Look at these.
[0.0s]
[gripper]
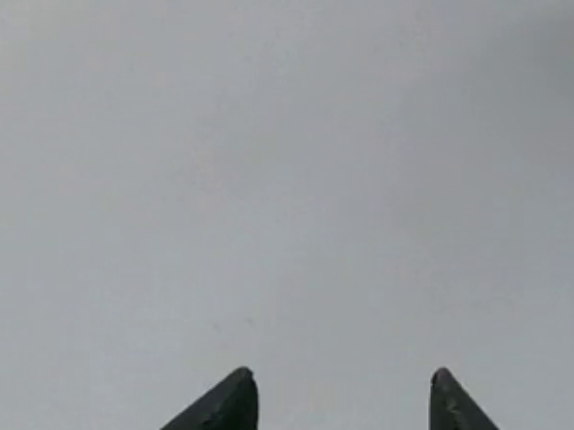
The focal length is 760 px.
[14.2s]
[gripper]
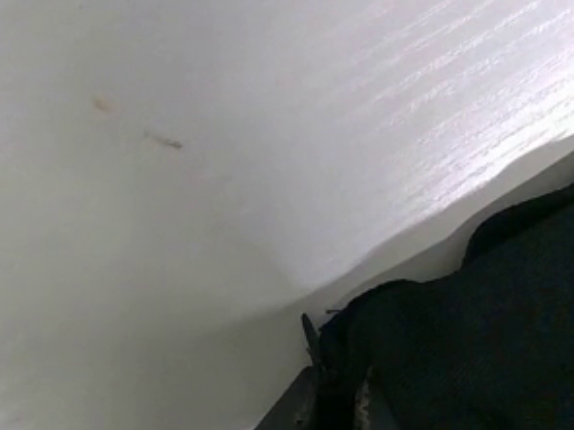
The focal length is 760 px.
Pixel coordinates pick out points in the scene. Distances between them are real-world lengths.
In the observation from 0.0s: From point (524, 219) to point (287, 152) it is 167 millimetres.
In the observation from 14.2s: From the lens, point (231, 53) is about 130 millimetres away.
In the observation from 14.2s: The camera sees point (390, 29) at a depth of 137 millimetres.
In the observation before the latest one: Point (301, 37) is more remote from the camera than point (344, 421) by 149 millimetres.
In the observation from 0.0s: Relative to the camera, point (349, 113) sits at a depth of 533 millimetres.
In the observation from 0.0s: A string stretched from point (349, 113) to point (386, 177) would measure 60 millimetres.
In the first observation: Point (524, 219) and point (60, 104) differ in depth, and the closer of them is point (524, 219).
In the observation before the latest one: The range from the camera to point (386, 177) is 500 millimetres.
